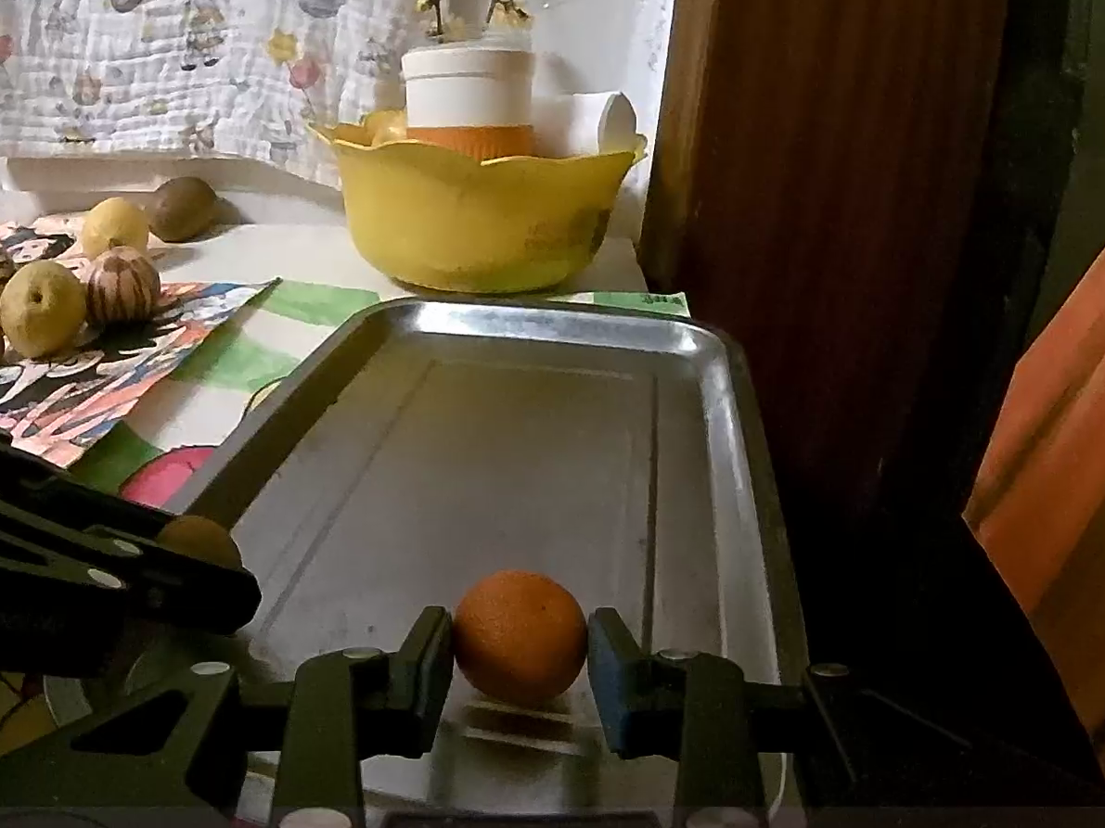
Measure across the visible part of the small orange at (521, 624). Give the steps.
True size ≈ 2.9 cm
Endpoints: (508, 702), (530, 572)
Size in the image = √((530 − 508)² + (702 − 572)²) = 132 px
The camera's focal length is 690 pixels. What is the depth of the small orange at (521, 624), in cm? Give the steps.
Depth = focal length × true size ÷ size in the image = 690 × 2.9 ÷ 132 = 15.2 cm
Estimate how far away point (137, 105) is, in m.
0.463
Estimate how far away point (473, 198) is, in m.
0.350
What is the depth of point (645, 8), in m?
0.451
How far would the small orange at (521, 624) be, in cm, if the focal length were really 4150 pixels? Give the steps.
Depth = focal length × true size ÷ size in the image = 4150 × 2.9 ÷ 132 = 91.2 cm
